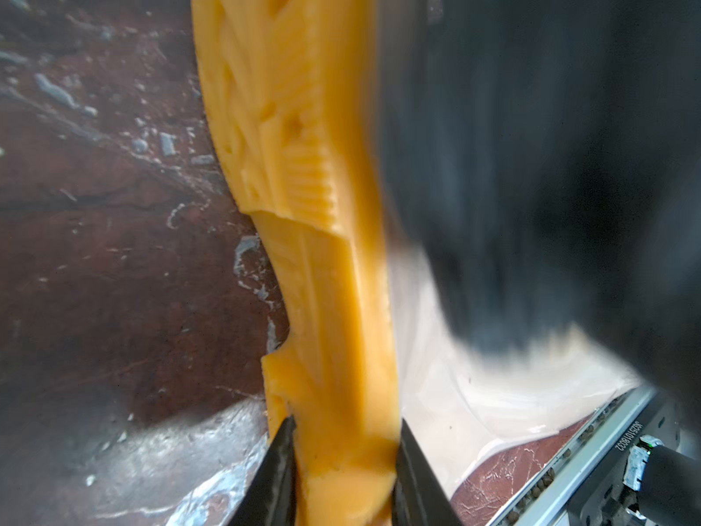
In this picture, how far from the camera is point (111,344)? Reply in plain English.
Point (111,344) has a depth from the camera of 3.9 inches.
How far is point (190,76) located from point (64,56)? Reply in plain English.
Going straight from point (190,76) to point (64,56) covers 1.4 inches.
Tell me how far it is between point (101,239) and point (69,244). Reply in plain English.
The real-world distance between point (101,239) and point (69,244) is approximately 0.3 inches.
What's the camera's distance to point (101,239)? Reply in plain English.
Along the camera's viewing axis, point (101,239) is 3.8 inches out.
